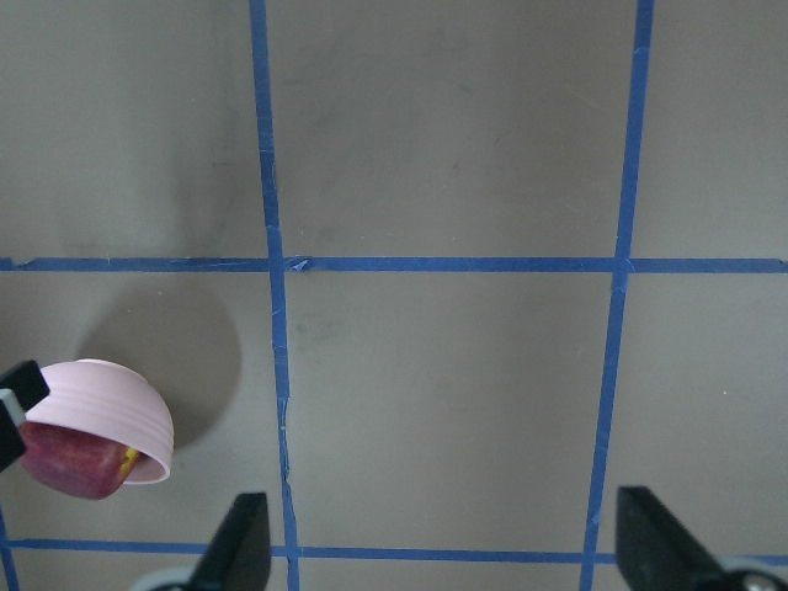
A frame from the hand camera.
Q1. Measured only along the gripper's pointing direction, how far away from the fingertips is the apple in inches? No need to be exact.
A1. Approximately 8 in.

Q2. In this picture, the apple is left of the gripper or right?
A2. Left.

